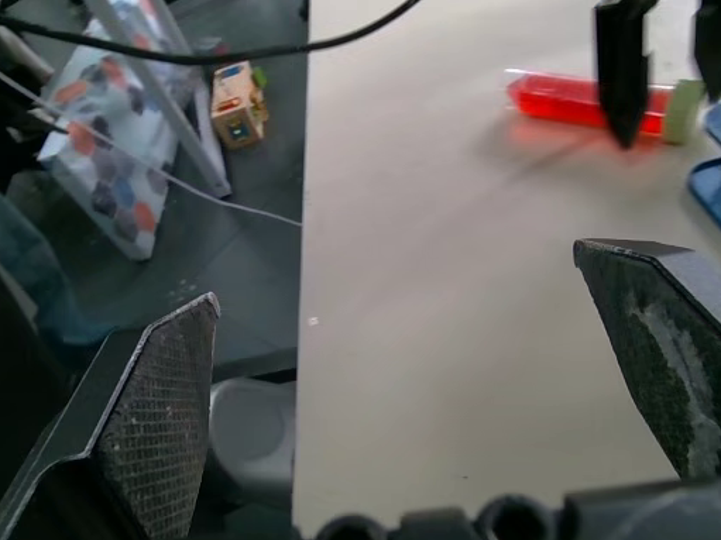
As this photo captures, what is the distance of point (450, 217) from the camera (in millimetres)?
324

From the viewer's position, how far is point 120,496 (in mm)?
64

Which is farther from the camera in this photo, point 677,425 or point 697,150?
point 697,150

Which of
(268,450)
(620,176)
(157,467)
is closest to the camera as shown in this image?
(157,467)

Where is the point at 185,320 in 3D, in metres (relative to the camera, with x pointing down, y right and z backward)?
(0.008, -0.028, -0.090)

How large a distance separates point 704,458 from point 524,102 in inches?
12.65

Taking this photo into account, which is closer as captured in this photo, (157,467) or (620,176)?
(157,467)

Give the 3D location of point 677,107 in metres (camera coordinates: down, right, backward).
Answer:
(-0.088, 0.173, -0.303)

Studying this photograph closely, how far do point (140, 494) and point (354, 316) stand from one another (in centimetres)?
22.6

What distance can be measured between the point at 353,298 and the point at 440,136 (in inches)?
5.54

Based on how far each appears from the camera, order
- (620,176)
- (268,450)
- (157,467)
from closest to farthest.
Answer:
1. (157,467)
2. (620,176)
3. (268,450)

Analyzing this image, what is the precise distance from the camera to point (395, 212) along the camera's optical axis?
33.6 cm

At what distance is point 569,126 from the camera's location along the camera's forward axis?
353 millimetres

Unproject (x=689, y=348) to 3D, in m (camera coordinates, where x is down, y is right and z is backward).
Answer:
(0.010, 0.042, -0.071)

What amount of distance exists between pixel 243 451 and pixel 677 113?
0.36 meters

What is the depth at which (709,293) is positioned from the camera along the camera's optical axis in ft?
0.23

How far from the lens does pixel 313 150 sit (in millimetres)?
392

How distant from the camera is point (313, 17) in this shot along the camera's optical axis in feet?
1.81

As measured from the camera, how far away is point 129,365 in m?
0.07

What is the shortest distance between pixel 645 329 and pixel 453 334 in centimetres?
19.4

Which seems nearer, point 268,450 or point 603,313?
point 603,313

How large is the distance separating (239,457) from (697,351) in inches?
15.40

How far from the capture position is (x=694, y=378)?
7.0 centimetres
